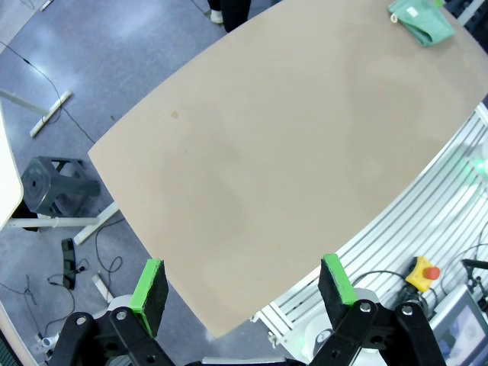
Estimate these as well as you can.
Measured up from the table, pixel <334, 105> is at 0.0 centimeters.
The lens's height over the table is 61.5 centimeters.
